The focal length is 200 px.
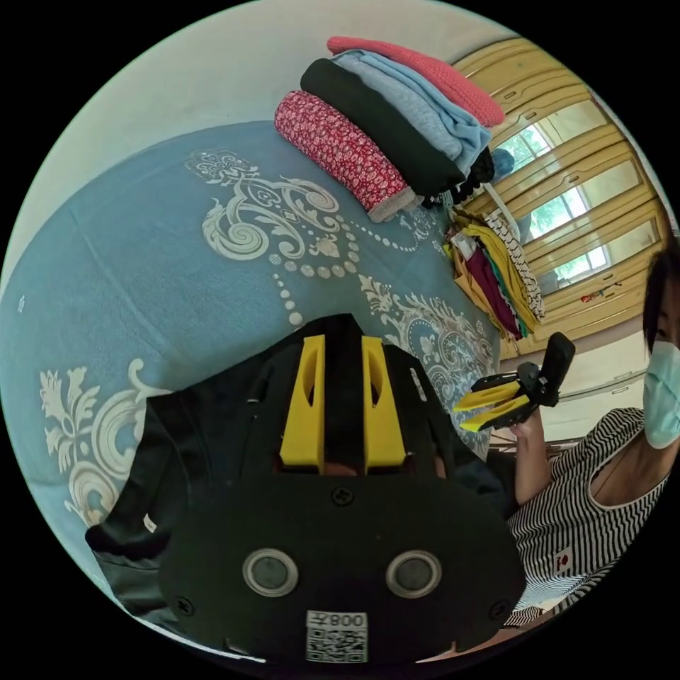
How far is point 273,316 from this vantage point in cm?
20.7

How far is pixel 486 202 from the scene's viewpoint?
72.0cm

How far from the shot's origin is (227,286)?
0.613 feet

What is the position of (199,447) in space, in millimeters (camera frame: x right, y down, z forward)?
(-122, 85, 131)

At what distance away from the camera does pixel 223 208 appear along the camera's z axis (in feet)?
0.655

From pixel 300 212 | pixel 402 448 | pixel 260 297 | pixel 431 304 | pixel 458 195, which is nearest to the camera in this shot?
pixel 402 448

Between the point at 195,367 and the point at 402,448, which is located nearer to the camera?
the point at 402,448

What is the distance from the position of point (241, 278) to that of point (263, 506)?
21.6cm

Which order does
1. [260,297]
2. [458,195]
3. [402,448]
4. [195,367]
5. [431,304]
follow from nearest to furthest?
[402,448]
[195,367]
[260,297]
[431,304]
[458,195]

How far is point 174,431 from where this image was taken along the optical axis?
0.121m

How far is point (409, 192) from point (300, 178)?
0.203 m

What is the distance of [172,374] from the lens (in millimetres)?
141

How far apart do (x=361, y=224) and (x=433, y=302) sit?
0.205 meters

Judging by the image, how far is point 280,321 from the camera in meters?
0.210

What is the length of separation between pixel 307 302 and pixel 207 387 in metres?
0.144

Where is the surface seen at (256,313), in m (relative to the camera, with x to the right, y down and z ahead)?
(-0.091, -0.036, 0.198)

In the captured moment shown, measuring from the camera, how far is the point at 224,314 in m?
0.180

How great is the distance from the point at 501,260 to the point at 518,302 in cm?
13.1

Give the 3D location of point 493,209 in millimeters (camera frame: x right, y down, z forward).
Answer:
(779, -714, 706)

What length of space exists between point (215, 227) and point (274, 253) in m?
0.086

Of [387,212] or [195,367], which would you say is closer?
[195,367]

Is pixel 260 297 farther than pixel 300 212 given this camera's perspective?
No

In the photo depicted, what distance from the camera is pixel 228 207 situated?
0.668ft
